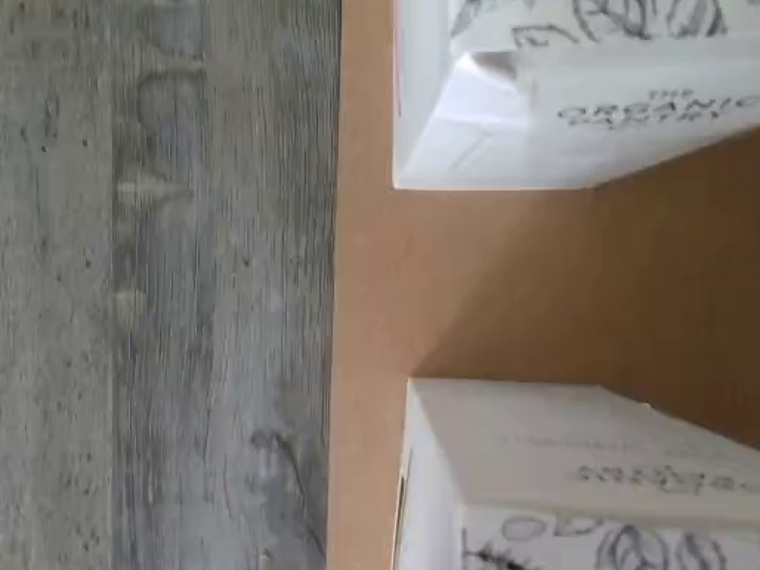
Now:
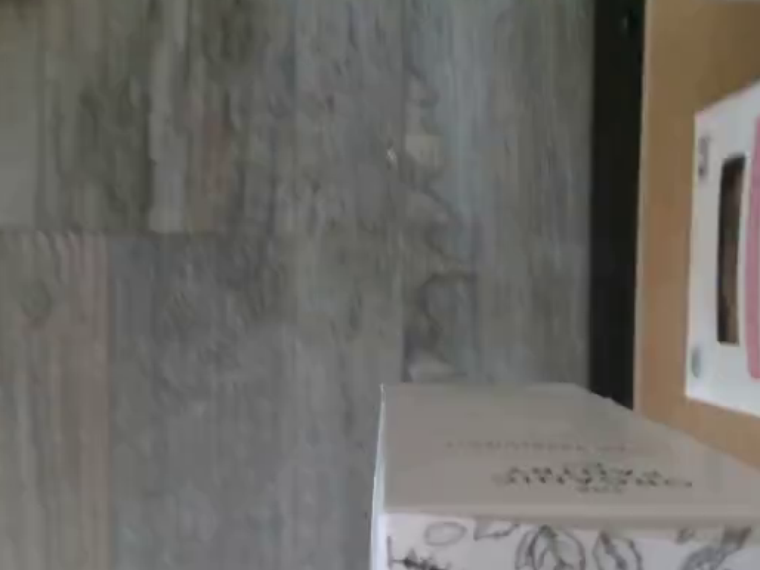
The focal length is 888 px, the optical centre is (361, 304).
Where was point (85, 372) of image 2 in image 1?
out of view
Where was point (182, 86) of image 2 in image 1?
out of view
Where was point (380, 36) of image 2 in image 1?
out of view
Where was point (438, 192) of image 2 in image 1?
out of view
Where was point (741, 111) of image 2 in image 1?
out of view
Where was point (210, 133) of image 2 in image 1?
out of view
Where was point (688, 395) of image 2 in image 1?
[400, 183]
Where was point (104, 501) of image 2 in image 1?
out of view
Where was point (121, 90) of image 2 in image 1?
out of view
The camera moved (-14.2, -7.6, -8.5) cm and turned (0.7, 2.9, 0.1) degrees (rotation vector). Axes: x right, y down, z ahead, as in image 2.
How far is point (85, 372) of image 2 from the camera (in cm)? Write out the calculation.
Match in image 1: out of view, so can't triangulate
Estimated depth ≈ 43.4 cm
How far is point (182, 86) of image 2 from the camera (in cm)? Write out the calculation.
Match in image 1: out of view, so can't triangulate
Estimated depth ≈ 43.6 cm
